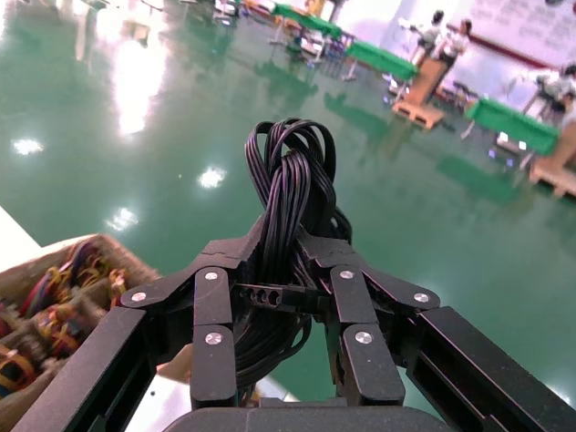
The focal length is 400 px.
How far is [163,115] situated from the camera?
3.715 metres

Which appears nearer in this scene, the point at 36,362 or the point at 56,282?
the point at 36,362

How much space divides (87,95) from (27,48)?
3.672 feet

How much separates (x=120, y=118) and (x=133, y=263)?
10.315 feet

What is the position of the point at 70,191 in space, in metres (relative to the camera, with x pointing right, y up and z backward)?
(-1.382, 0.155, -2.407)

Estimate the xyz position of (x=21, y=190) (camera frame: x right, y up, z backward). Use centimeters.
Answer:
(-161.8, 15.4, -226.6)

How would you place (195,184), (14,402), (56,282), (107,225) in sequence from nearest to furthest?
(14,402) < (56,282) < (107,225) < (195,184)

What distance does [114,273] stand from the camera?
588 millimetres

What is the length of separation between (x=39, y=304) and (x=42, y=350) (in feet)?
0.245

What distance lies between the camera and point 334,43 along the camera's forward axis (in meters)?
8.311

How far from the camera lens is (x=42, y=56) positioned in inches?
151.90

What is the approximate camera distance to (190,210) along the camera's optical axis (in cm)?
269.7

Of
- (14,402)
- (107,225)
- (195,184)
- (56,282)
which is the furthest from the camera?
(195,184)

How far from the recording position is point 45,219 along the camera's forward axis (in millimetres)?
2156

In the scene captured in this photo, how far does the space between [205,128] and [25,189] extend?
6.065 feet

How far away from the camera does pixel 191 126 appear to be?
3738 millimetres

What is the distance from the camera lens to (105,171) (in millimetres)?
2699

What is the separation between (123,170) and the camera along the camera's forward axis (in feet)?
9.123

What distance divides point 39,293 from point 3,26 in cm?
506.9

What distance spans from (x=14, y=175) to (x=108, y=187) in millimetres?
565

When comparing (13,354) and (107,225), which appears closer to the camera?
(13,354)

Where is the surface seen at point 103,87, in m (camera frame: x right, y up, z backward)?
(-1.822, 1.276, -3.775)

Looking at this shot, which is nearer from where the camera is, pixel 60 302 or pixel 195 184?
pixel 60 302
